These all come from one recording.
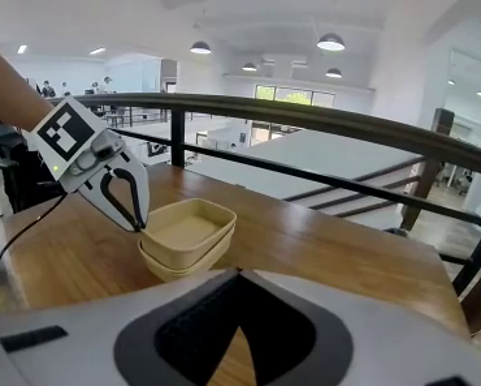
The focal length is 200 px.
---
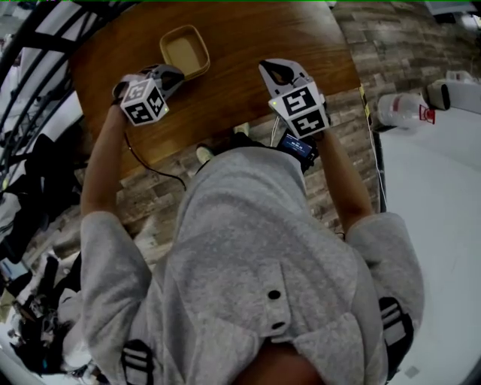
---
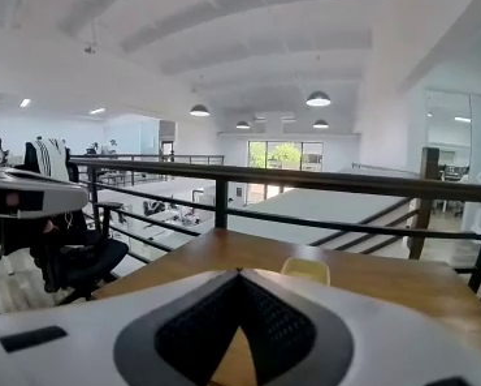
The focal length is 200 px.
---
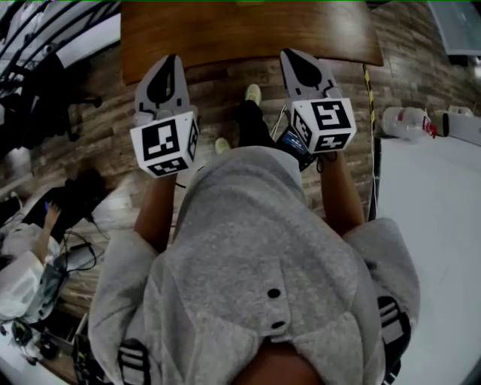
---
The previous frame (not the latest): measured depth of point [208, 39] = 354 centimeters
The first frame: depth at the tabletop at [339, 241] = 43 centimeters
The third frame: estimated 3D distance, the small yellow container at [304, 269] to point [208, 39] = 475 centimeters
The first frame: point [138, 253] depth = 34 centimeters
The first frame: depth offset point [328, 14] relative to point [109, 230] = 283 centimeters
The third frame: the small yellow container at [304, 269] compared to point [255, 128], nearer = The small yellow container at [304, 269]
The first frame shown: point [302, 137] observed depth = 211 centimeters
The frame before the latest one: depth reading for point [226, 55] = 412 centimeters
